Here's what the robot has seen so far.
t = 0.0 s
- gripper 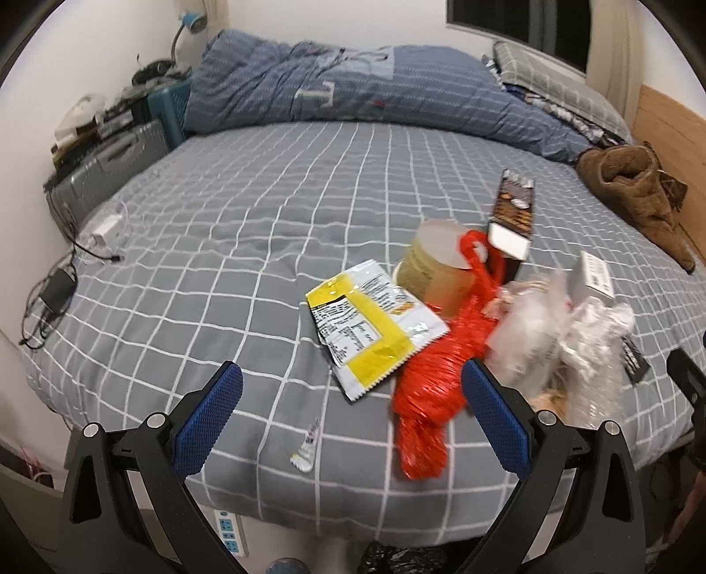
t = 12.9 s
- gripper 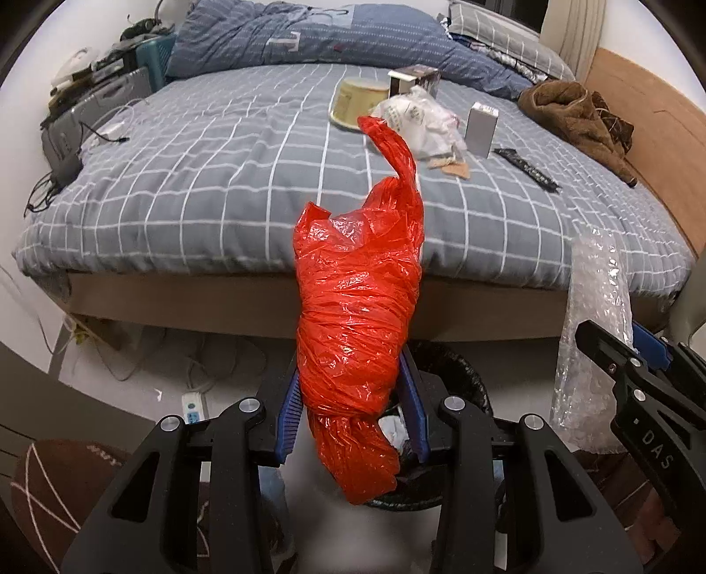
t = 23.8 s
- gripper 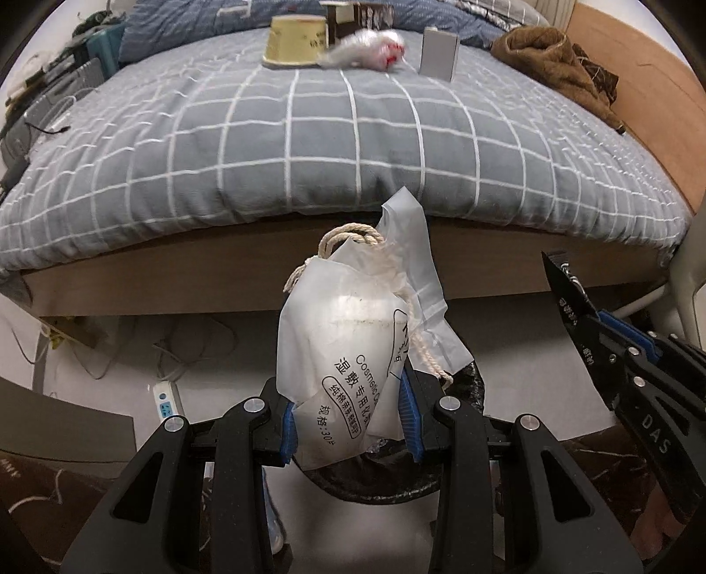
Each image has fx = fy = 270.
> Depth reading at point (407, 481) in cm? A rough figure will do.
28
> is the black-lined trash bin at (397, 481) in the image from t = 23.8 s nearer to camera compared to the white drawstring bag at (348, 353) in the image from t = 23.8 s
No.
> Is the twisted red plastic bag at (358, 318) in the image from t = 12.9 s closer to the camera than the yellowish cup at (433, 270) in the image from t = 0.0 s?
Yes.
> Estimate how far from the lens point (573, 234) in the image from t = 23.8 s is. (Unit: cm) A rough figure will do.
23
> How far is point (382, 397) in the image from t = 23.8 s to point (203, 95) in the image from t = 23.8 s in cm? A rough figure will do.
27
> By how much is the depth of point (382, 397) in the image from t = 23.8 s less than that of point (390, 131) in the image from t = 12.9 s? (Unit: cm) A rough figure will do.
3
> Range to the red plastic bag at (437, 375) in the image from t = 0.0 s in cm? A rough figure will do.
16
